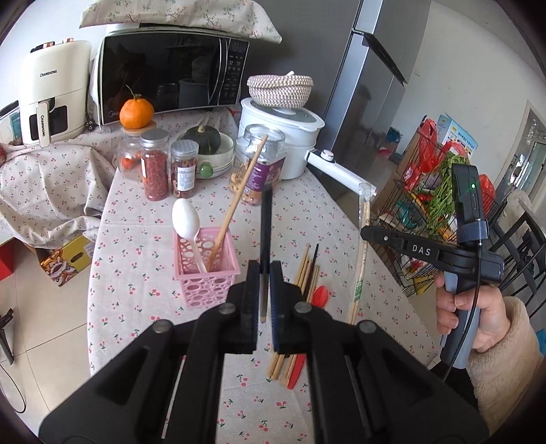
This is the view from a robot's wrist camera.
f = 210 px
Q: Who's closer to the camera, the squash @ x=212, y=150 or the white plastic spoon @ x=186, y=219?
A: The white plastic spoon.
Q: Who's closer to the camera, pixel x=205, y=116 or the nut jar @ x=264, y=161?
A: The nut jar @ x=264, y=161.
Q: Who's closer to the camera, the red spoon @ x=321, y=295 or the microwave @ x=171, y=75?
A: The red spoon.
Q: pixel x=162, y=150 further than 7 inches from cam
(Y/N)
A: Y.
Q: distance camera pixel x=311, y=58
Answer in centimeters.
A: About 56.4 centimeters.
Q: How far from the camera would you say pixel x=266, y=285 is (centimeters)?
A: About 11.9 centimeters.
